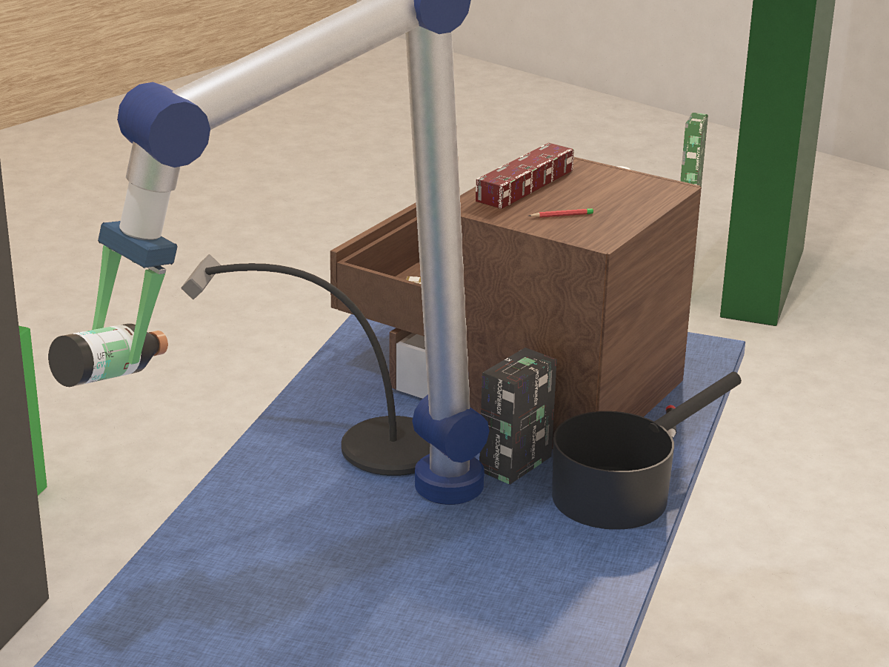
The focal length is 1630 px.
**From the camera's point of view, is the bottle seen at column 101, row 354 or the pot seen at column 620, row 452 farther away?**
the pot

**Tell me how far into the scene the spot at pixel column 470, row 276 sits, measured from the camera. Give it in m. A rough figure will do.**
2.4 m

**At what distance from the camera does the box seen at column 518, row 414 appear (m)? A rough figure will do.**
2.3 m

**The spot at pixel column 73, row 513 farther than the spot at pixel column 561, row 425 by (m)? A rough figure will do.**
1.3 m

